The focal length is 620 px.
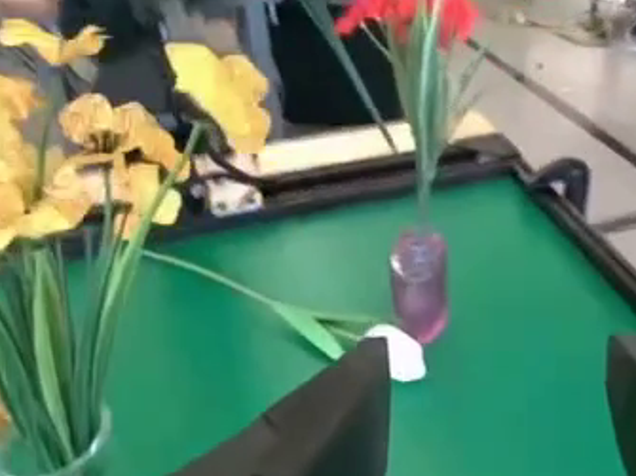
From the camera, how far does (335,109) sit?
2.75 metres

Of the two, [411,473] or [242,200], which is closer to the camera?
[411,473]

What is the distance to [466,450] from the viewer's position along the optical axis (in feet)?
1.30

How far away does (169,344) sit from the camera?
0.53 metres

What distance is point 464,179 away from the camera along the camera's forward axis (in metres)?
0.68

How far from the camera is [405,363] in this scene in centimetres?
44.5

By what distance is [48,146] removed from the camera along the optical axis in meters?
0.21

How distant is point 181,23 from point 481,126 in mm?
545

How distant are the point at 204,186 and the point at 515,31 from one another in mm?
3743

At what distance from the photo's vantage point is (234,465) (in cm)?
6.4

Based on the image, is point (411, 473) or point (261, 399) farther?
point (261, 399)

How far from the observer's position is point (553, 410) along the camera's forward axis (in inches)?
16.13

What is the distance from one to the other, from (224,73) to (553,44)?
3902 millimetres

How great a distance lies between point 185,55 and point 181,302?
1.291 feet

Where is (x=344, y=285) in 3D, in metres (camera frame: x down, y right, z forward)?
(0.043, 0.026, 0.564)

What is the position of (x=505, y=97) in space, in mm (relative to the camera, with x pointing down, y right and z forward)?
(-714, 952, 3035)

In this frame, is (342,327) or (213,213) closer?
(342,327)

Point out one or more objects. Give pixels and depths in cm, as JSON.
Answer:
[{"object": "pink vase", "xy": [418, 287], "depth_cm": 45.8}]
